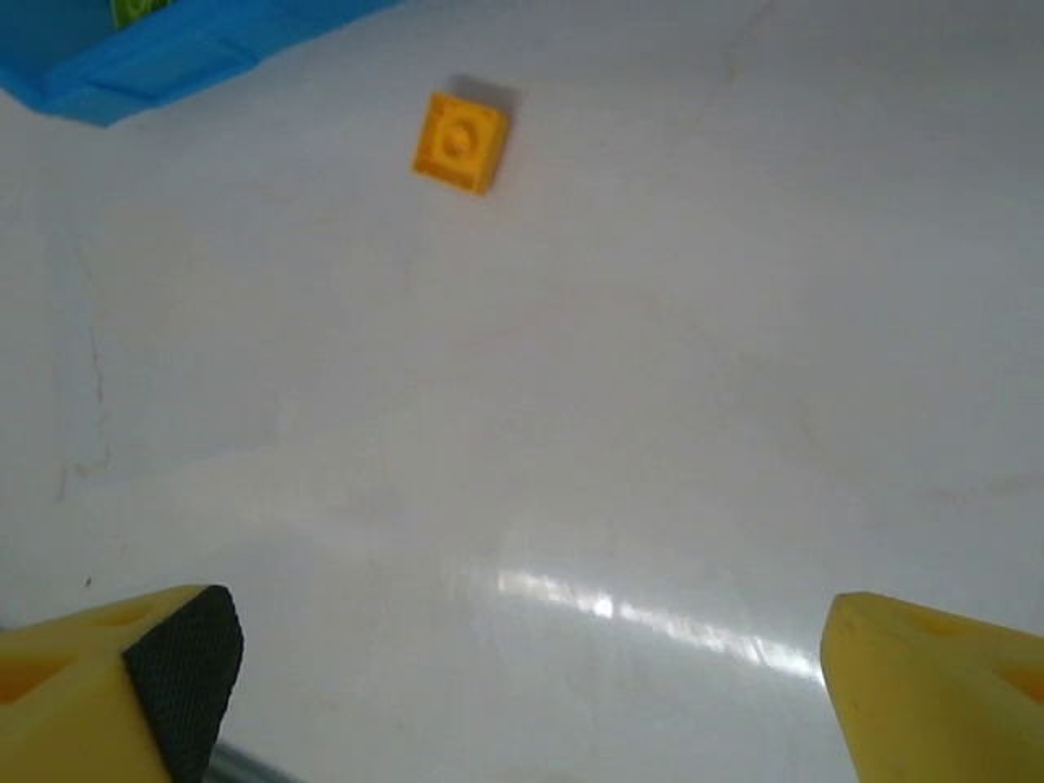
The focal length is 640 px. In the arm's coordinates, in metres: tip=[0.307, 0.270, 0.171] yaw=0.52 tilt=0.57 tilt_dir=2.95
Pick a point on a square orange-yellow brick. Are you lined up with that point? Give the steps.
Square orange-yellow brick: at (462, 137)
Spot straight below the gripper: (712, 447)
Error right in the image: about -0.094 m
Error up in the image: about 0.114 m
Image right, in the arm's axes = (cos(yaw), sin(yaw)) = (cos(0.52), sin(0.52)) = (0.868, 0.497)
Image up, in the arm's axes = (-sin(yaw), cos(yaw)) = (-0.497, 0.868)
Move = error right * image right + error up * image up = -0.094 * (0.868, 0.497) + 0.114 * (-0.497, 0.868) = (-0.138, 0.052) m
Goal = tip + move = (0.307, 0.270) + (-0.138, 0.052) = (0.169, 0.322) m
Length of the move = sqrt((-0.138)^2 + 0.052^2) = 0.147 m
Lined up (within 0.02 m)? 0.147 >= 0.02, so no
